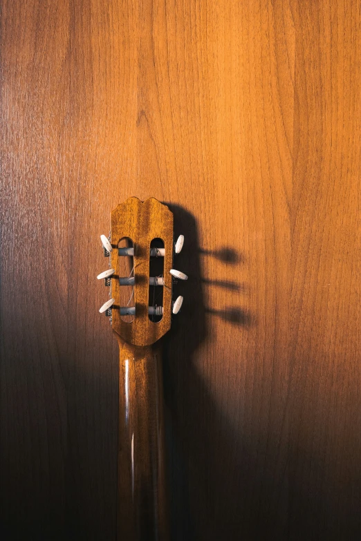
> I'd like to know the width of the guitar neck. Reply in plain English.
59 mm
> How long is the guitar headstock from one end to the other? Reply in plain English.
Around 187 mm long.
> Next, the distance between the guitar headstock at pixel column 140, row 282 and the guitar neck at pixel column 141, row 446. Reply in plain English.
Around 210 mm.
